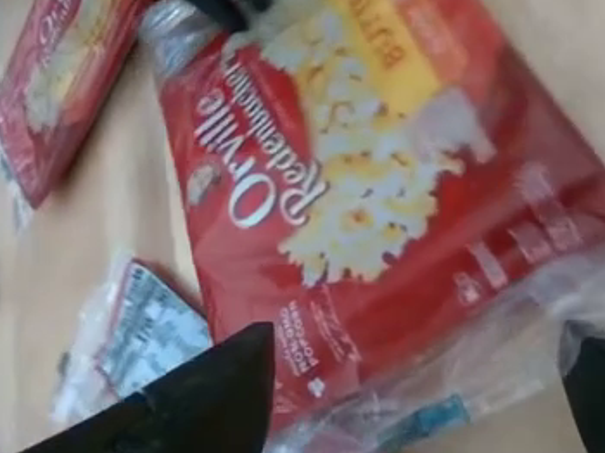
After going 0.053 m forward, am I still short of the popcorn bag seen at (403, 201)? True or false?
false
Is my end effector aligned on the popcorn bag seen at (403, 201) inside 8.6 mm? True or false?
false
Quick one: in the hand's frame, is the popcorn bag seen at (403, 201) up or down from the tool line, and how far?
up by 0.021 m
